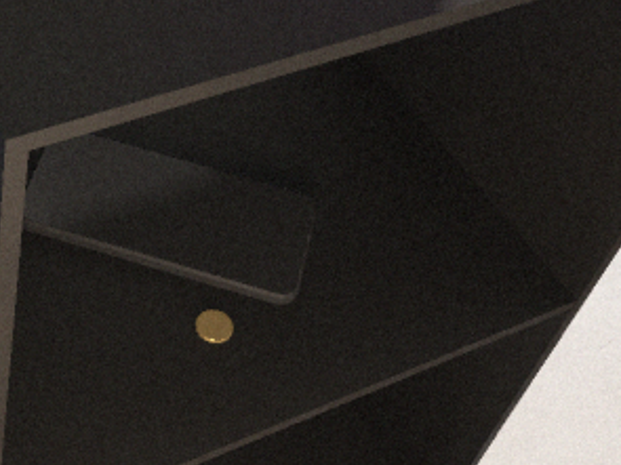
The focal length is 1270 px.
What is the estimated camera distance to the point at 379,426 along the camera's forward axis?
0.907 m

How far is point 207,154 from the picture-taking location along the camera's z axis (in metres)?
0.702

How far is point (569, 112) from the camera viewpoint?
65.4 cm

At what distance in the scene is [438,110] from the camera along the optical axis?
0.740m

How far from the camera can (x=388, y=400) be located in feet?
2.910

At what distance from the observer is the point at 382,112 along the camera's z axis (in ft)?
2.470

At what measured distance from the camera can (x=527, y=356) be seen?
0.745 meters

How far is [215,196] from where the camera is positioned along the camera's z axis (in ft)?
2.209

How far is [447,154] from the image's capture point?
74.3cm
